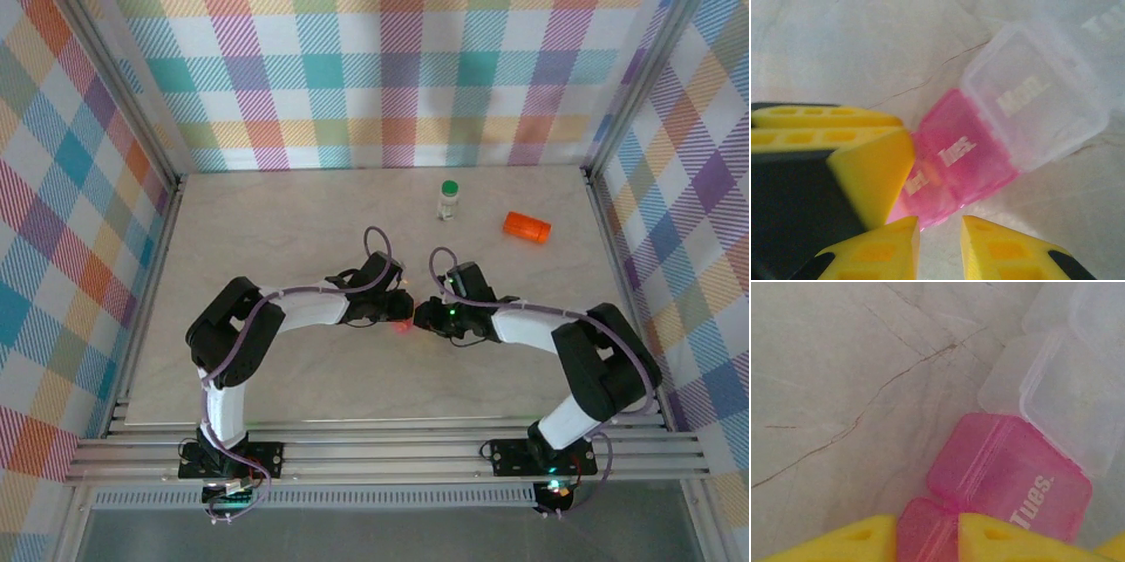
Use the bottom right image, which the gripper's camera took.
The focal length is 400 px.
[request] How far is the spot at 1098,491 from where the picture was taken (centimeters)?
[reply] 15.4 cm.
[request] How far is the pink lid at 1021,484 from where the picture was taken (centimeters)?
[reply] 10.4 cm.
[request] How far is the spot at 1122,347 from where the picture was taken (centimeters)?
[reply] 12.3 cm.
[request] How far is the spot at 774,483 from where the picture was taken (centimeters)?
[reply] 9.6 cm.
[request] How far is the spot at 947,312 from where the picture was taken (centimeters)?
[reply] 11.5 cm.
